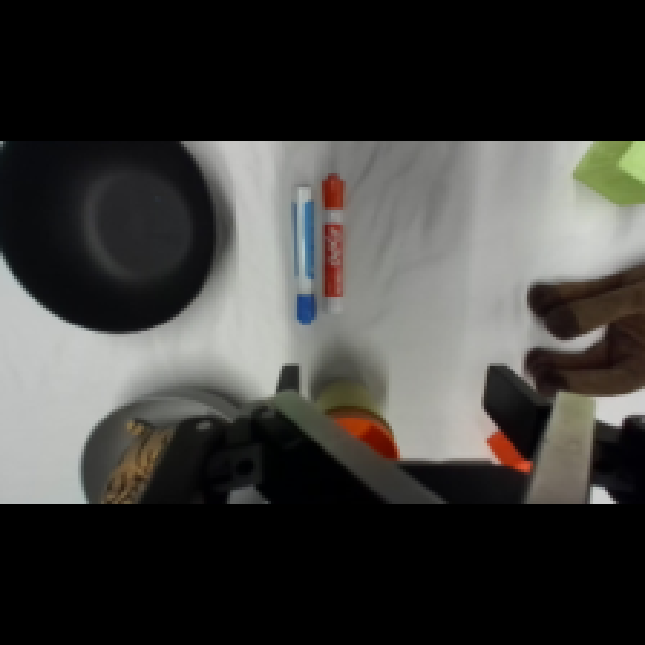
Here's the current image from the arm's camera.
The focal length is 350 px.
(1) How far from the camera would you say the red pen at x=335, y=254 is? No need to be exact.
Solution: 0.32 metres
(2) Report the point-to-point distance between the blue pen at x=303, y=254 and the red pen at x=335, y=254. No need to be exact.
Solution: 0.03 metres
(3) depth from camera for the blue pen at x=303, y=254
No need to be exact.
Solution: 0.32 metres
(4) What is the depth value of the spot at pixel x=211, y=393? No need to be exact.
Solution: 0.36 metres
